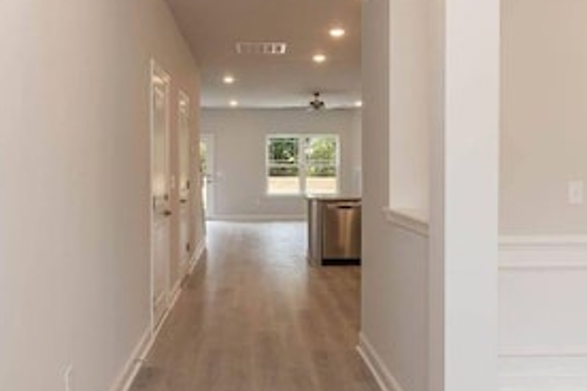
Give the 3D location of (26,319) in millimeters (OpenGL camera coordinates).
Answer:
(-825, -382, -2027)

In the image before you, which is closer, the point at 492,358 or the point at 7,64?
the point at 7,64

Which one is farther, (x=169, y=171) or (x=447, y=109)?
(x=169, y=171)

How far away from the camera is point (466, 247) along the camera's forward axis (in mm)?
2432

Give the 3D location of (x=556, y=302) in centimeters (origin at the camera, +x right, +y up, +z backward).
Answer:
(145, -59, -371)

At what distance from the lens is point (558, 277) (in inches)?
146

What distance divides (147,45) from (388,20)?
66.7 inches

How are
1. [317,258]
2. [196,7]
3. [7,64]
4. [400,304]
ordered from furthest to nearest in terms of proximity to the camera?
[317,258] > [196,7] > [400,304] > [7,64]

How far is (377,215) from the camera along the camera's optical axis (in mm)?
3984

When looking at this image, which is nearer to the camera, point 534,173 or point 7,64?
point 7,64

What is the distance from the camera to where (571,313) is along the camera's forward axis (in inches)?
146

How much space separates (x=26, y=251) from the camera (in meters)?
2.02

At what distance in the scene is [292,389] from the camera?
3.63 meters

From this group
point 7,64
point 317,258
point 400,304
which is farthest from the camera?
point 317,258

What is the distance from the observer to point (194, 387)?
12.0ft

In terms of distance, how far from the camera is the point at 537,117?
370 cm

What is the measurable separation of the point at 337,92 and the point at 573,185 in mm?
8282

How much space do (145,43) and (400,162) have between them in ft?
6.22

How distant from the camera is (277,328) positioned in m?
5.08

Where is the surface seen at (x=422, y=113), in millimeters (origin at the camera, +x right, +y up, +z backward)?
(707, 455, -3661)

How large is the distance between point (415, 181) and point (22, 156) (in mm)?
2273

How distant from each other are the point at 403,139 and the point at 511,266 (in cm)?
93

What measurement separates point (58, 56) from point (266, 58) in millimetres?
5905
